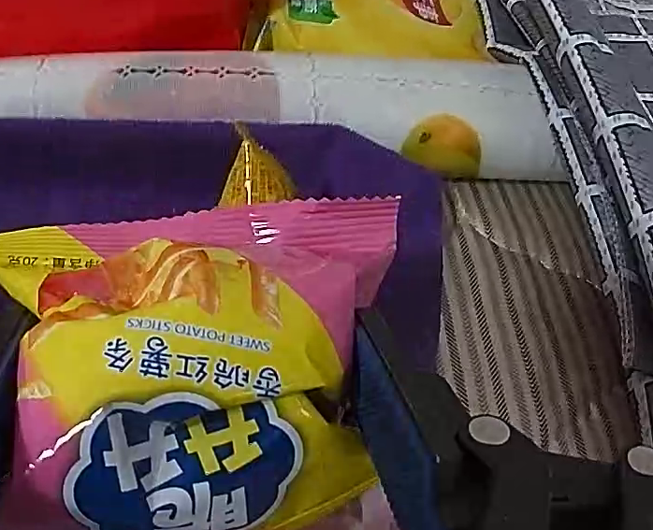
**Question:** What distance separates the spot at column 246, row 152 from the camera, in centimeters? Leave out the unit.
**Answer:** 17.5

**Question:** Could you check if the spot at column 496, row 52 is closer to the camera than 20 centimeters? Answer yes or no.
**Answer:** No

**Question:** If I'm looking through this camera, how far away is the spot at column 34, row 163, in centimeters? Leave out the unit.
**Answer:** 22.2

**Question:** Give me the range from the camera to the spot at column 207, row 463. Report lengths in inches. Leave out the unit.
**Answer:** 3.5

